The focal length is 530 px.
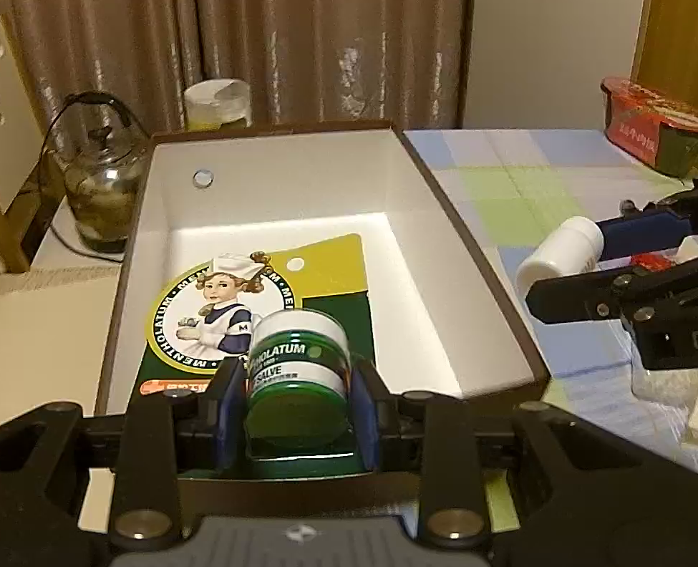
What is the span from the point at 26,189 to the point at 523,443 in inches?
51.93

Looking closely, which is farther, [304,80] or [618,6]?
[304,80]

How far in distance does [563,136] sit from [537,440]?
805 millimetres

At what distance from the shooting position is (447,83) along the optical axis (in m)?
1.596

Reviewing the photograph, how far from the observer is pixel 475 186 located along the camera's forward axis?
654 mm

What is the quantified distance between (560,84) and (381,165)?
74.2 cm

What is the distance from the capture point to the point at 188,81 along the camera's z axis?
56.72 inches

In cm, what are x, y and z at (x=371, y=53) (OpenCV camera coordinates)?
(7.7, -70.1, 152.9)

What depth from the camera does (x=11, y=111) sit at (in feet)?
3.189

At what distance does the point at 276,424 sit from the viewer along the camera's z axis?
0.451 feet

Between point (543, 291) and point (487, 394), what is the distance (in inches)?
3.46

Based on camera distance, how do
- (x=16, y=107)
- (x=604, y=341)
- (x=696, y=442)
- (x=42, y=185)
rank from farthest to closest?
1. (x=42, y=185)
2. (x=16, y=107)
3. (x=604, y=341)
4. (x=696, y=442)

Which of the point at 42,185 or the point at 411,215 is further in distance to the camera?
the point at 42,185

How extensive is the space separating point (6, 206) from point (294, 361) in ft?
3.454

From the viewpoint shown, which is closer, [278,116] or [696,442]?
[696,442]

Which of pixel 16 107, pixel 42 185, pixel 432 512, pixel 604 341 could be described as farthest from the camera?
pixel 42 185

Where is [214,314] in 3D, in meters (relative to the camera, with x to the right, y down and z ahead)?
(-0.051, 0.012, 0.198)

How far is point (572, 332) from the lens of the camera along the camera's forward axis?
0.466m

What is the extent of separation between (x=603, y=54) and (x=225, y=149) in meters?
0.781

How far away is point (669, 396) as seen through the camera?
0.404m

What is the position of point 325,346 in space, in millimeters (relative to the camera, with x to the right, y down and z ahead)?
(-7, 18, 150)

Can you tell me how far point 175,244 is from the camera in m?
0.537

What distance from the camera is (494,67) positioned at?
137.6 cm
